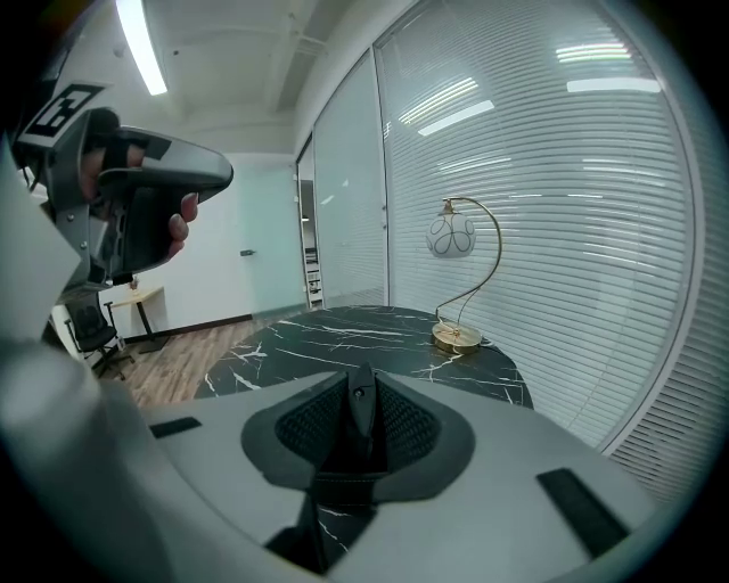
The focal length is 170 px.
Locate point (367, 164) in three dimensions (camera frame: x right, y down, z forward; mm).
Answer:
(15, -720, 865)

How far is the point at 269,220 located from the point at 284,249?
0.505m

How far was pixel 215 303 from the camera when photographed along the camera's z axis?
2090 millimetres

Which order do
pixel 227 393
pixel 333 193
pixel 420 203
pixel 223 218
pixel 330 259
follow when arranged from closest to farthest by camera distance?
pixel 227 393 → pixel 420 203 → pixel 333 193 → pixel 330 259 → pixel 223 218

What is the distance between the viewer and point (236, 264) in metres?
2.157

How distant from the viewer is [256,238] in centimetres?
223.8

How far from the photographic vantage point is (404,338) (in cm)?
51.3

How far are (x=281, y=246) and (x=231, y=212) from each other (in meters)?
0.917

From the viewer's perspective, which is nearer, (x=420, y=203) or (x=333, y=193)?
(x=420, y=203)

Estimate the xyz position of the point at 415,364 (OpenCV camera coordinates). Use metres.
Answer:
(0.124, 0.189, 0.392)

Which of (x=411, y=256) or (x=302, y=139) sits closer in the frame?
(x=411, y=256)

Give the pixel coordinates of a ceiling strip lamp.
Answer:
(144, 47)

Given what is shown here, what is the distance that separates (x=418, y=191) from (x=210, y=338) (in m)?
2.777

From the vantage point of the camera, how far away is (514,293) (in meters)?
0.424

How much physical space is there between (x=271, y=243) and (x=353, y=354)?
8.213ft

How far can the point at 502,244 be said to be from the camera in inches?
16.97

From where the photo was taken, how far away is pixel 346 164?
1046 mm

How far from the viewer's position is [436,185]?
1.869ft
